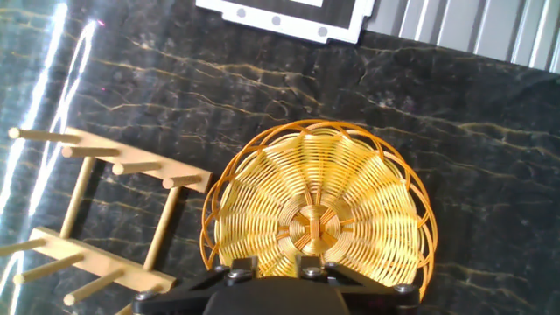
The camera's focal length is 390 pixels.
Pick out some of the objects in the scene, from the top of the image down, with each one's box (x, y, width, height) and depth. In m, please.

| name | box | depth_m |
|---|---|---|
| gray ribbed metal panel | [367, 0, 193, 74] | 0.406 |
| yellow wicker basket | [200, 120, 238, 177] | 0.389 |

